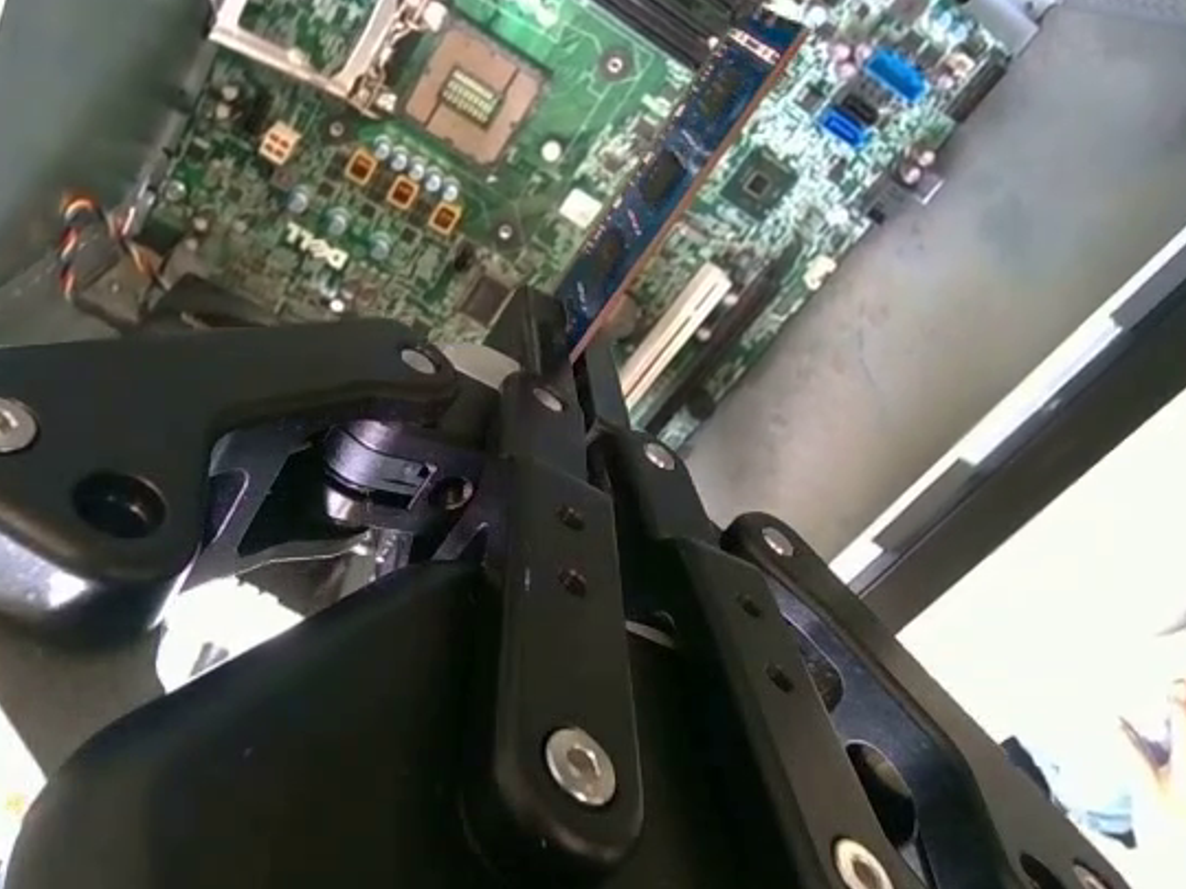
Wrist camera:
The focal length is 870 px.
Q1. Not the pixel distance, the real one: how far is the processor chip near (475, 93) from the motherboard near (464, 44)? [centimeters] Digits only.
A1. 1.8

